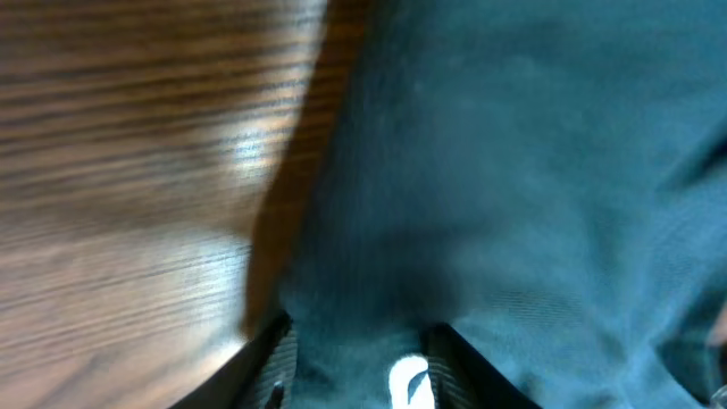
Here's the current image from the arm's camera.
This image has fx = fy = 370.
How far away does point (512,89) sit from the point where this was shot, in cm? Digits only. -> 9.8
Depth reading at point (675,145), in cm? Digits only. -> 12.0
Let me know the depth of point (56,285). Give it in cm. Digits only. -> 9.4
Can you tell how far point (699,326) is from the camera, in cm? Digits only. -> 18.0
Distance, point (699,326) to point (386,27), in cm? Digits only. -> 21.2
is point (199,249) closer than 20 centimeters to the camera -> yes
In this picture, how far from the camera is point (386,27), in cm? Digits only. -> 8.3
